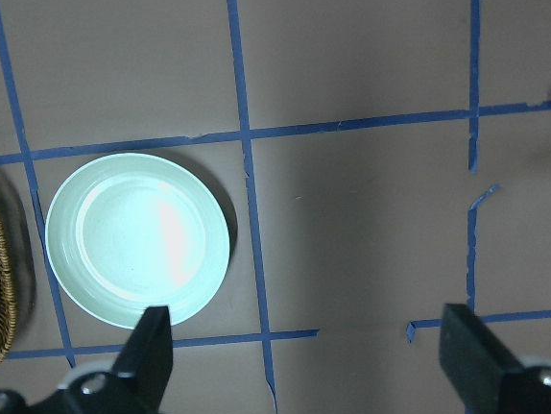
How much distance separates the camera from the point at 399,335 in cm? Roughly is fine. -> It's about 53 cm away.
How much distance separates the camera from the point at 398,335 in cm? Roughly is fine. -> It's about 53 cm away.
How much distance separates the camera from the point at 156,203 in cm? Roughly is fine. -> It's about 49 cm away.
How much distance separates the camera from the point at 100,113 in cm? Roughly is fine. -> It's about 47 cm away.
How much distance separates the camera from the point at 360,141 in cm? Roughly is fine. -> It's about 48 cm away.
